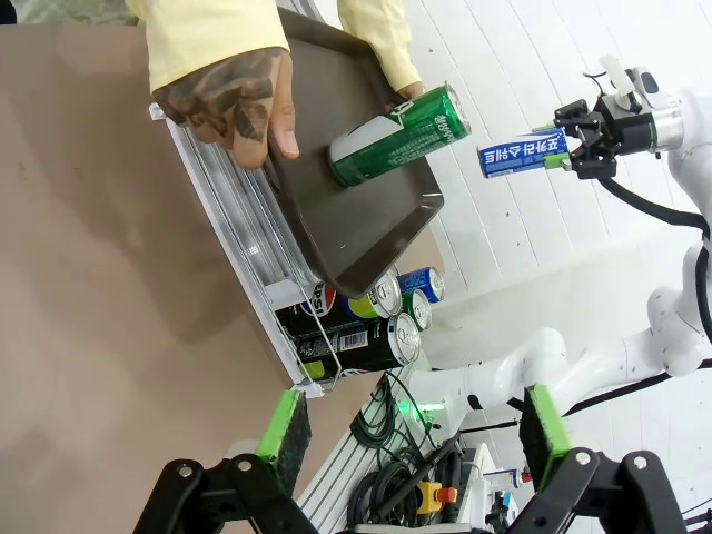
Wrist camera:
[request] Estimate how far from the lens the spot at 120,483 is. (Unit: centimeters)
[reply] Approximately 25.5 cm.
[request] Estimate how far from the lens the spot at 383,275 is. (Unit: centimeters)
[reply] Approximately 38.9 cm.
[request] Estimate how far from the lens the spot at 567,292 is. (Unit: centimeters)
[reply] Approximately 174.7 cm.
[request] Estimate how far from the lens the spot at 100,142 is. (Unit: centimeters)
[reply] Approximately 32.0 cm.
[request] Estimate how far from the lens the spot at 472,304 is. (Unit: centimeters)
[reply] Approximately 200.5 cm.
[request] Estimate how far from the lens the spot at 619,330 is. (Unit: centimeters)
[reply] Approximately 167.5 cm.
